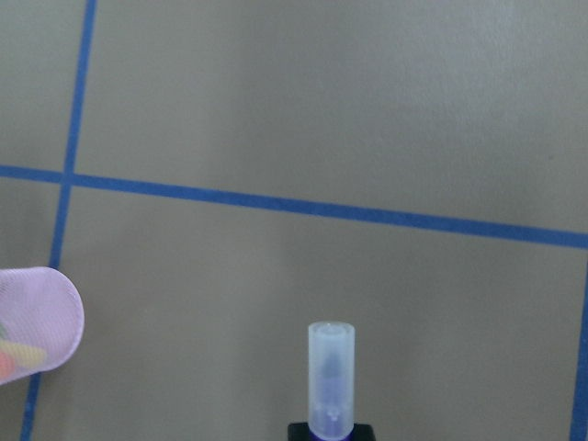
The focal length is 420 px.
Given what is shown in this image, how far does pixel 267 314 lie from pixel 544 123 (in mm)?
233

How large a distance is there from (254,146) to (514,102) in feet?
0.61

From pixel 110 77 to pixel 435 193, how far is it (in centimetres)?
27.4

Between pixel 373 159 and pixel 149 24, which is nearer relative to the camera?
pixel 373 159

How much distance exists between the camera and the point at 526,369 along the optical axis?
0.907 ft

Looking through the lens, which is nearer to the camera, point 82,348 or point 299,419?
point 299,419

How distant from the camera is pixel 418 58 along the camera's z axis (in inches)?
11.95

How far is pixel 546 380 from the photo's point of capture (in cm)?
27.4

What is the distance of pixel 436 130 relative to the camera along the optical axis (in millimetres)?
298

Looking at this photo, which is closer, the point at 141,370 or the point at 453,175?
the point at 453,175

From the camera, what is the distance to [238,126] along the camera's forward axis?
1.069 ft

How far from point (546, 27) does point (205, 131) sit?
253 mm

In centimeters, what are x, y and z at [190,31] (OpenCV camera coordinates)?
(-8.3, -15.0, 33.9)

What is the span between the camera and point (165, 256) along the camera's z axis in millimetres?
329

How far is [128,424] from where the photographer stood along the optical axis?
32.5 cm

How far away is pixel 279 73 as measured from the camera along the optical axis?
322 millimetres

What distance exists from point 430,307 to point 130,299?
0.23m

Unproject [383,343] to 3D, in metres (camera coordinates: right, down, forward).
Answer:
(0.062, 0.086, 0.295)

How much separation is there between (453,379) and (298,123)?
0.689ft

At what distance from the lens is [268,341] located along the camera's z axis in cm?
31.0

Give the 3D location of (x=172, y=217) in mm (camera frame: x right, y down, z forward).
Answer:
(-95, -1, 330)
